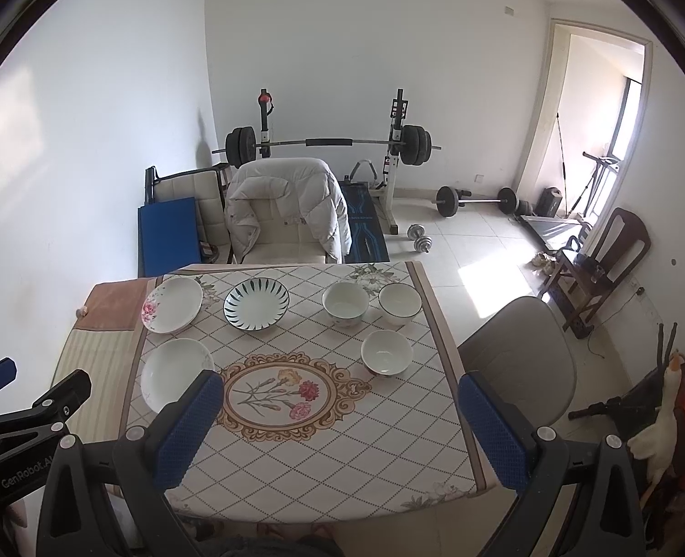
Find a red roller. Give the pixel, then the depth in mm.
I can't answer that: there isn't a red roller in the photo.
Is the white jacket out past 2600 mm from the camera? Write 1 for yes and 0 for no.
0
